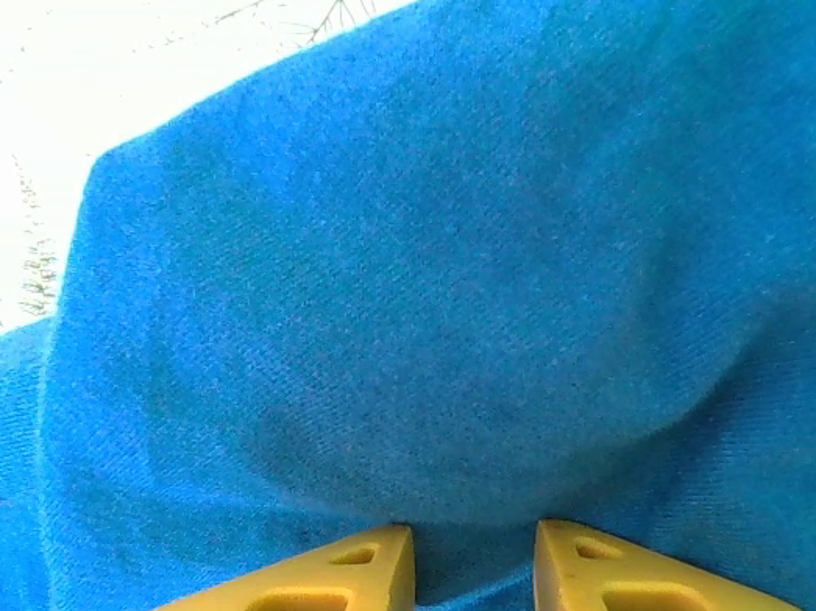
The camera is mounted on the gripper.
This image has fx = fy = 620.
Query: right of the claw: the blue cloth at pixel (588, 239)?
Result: yes
